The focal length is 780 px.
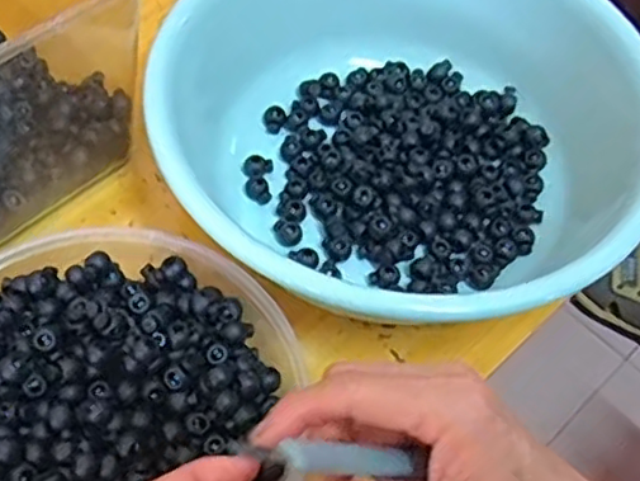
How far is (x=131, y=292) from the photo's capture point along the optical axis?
18.01 inches

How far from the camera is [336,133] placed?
55.4cm

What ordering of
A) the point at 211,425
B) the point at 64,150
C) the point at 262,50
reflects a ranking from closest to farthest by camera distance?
1. the point at 211,425
2. the point at 64,150
3. the point at 262,50

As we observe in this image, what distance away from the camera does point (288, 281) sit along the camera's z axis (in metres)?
0.388

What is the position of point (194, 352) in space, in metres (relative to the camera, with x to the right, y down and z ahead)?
(-0.072, 0.064, 0.434)

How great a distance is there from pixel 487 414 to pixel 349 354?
203mm

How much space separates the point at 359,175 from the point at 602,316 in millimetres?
647

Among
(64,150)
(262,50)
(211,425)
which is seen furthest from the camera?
(262,50)

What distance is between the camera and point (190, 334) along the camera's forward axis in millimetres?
435

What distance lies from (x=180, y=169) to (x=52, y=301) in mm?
110

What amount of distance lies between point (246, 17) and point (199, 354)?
0.241 metres

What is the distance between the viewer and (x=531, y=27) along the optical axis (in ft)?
1.816

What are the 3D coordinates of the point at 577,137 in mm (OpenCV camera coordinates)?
(171, -67, 539)

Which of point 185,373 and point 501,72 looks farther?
point 501,72

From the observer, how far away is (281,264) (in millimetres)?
392

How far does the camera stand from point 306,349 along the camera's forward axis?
468mm

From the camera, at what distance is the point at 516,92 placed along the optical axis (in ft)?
1.863

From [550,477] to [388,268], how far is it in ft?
0.740

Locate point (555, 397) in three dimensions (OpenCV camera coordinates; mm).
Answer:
(308, 209, 1026)

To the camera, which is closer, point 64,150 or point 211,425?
point 211,425

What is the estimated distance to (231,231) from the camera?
0.402 metres

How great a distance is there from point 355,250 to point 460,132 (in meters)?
0.121

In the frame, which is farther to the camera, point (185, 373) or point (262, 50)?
point (262, 50)
